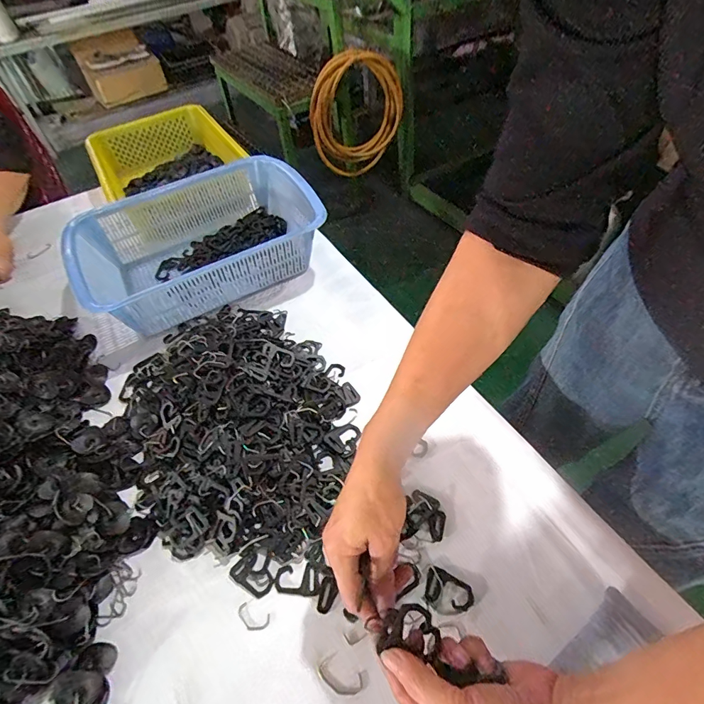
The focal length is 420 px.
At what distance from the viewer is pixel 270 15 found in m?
2.08

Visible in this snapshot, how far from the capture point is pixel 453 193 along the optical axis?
2.00 m

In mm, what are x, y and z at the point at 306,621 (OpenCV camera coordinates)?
(-42, 246, 384)

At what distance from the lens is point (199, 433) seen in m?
0.49

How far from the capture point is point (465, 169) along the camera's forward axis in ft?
6.54

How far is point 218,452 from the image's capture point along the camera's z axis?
470 millimetres

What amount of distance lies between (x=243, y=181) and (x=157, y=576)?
63.6 centimetres

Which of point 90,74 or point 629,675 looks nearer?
point 629,675

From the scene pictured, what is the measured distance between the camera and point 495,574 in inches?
15.71

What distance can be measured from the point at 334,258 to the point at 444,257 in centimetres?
141.4

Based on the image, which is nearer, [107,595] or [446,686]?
[446,686]

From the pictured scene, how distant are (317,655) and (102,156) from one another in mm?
1002

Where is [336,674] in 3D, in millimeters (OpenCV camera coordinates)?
(-14, 274, 358)

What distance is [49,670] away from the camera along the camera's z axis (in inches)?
14.34

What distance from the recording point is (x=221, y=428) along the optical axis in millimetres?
481

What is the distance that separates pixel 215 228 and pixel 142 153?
34.9 centimetres

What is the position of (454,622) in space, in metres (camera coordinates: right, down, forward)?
(0.091, 0.241, 0.375)

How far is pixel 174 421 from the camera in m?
0.51

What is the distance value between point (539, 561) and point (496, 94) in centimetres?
211.7

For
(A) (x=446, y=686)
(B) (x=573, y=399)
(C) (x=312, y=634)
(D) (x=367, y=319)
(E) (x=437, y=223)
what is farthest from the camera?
(E) (x=437, y=223)

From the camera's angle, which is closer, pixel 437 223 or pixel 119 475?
pixel 119 475

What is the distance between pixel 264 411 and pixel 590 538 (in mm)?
362

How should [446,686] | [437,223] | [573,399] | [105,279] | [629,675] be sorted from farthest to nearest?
1. [437,223]
2. [105,279]
3. [573,399]
4. [446,686]
5. [629,675]
